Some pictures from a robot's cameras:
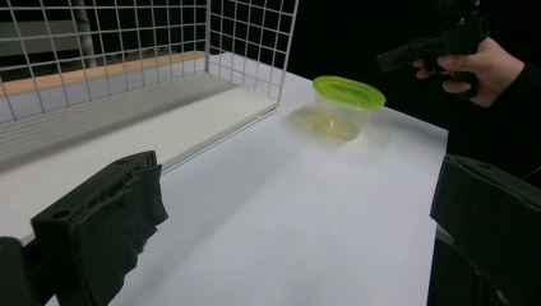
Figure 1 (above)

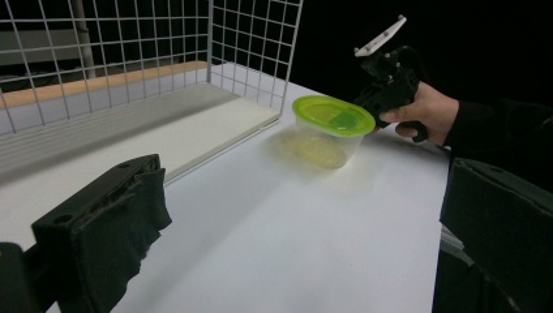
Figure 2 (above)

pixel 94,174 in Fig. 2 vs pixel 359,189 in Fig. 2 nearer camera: pixel 94,174 in Fig. 2
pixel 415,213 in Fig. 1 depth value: 292 millimetres
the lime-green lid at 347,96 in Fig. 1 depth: 383 millimetres
